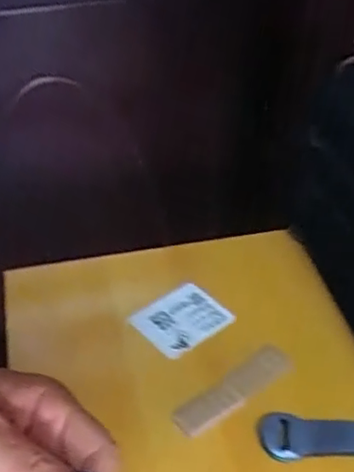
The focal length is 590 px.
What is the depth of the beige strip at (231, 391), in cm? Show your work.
Edges: (179, 428), (284, 354)
Real size ≈ 7.9 cm
Apparent size = sqrt((284 - 179)^2 + (428 - 354)^2) = 128 px
Distance = focal length * real size / apparent size = 590 * 7.9 / 128 = 36.4 cm
